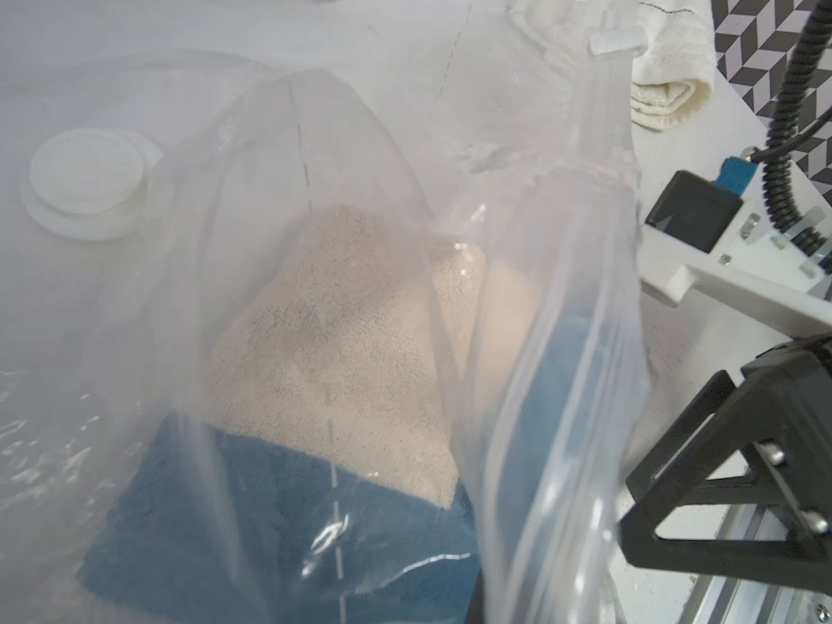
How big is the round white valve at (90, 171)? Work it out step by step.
Physical size ≈ 5.2 cm
Endpoints: (69, 238), (104, 129)
Size in the image = √((104 − 69)² + (238 − 129)²) = 114 px
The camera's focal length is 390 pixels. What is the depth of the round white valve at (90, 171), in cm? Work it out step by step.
Distance = focal length × physical size / size in the image = 390 × 5.2 / 114 = 17.8 cm
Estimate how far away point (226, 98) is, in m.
0.208
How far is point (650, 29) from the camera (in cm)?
33.6
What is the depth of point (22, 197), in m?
0.163
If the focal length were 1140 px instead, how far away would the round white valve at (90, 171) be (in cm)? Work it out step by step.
Distance = focal length × physical size / size in the image = 1140 × 5.2 / 114 = 52.0 cm
